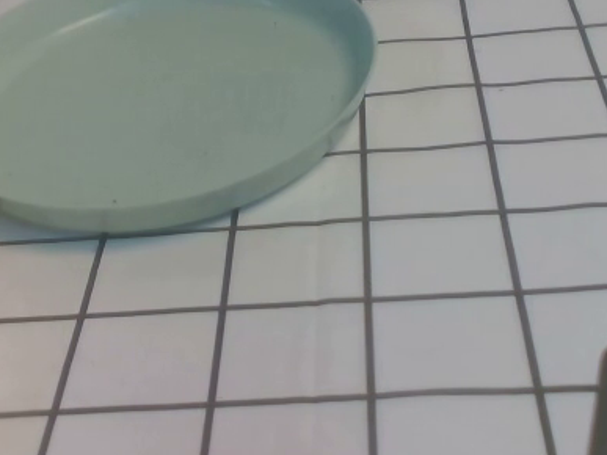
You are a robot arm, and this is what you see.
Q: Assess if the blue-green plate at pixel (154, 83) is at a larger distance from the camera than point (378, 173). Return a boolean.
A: True
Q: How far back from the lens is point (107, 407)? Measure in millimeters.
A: It's 282 mm away.
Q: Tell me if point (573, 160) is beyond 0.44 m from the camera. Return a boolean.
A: False
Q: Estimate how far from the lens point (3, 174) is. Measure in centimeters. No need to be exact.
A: It's 37 cm away.
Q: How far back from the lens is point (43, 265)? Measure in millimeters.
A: Approximately 330 mm.
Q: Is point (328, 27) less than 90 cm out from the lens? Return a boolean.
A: True
